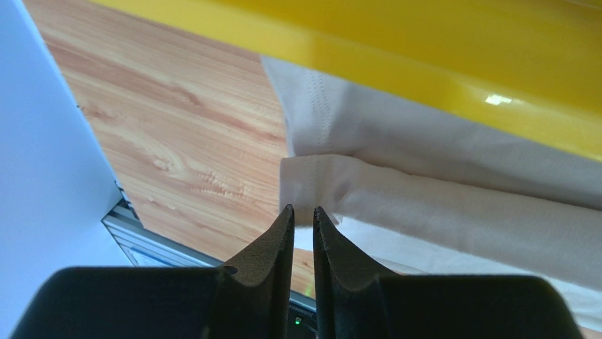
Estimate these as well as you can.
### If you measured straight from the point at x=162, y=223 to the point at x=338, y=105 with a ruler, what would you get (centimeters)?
about 30.6 centimeters

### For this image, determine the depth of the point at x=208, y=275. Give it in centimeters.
about 3.3 centimeters

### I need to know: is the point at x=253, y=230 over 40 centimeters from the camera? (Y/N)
N

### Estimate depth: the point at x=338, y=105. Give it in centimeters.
about 15.7 centimeters

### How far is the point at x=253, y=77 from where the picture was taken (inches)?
about 6.6 inches

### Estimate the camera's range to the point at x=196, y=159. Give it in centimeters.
about 24.5 centimeters

